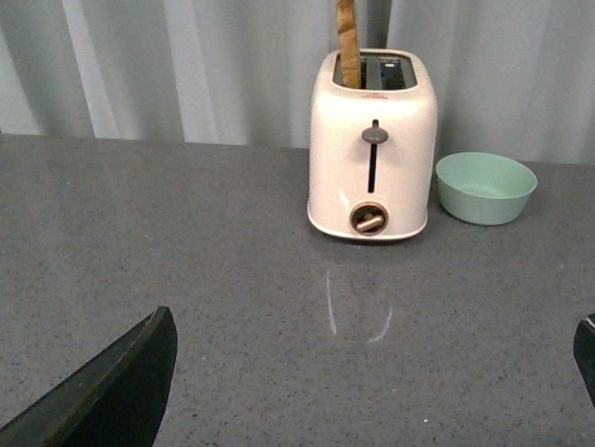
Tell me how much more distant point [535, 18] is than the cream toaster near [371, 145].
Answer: 153 mm.
